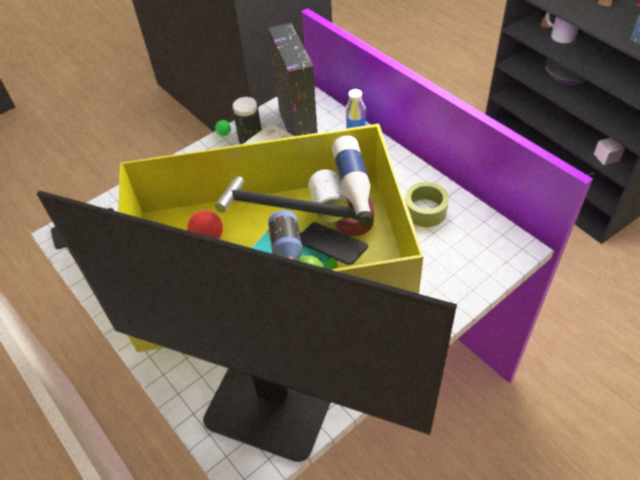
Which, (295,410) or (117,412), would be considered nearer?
(295,410)

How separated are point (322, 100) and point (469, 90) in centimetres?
125.2

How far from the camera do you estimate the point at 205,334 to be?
3.515 ft

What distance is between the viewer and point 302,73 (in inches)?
58.28

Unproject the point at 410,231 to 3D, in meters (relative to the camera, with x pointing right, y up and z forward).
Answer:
(0.184, 0.017, 1.286)

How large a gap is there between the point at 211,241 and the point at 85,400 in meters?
1.362

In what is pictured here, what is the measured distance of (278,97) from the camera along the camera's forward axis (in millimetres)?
1728

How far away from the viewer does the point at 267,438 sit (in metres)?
1.173

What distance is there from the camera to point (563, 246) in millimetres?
1424

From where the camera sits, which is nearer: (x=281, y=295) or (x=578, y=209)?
(x=281, y=295)

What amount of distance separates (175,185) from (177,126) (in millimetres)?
1356

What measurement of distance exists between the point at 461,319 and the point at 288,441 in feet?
1.442

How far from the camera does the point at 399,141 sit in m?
1.692

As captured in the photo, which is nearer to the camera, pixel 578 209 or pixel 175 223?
pixel 578 209

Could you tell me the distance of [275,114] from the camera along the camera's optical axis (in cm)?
178.4

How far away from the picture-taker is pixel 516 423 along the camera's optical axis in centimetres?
184.8

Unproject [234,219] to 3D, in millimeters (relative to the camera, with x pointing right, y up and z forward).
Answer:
(-208, 50, 1534)
